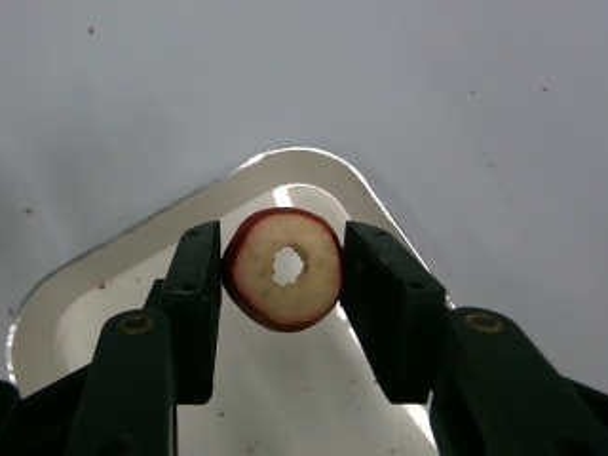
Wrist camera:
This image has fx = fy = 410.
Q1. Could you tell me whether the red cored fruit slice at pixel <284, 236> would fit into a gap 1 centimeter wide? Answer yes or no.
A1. No.

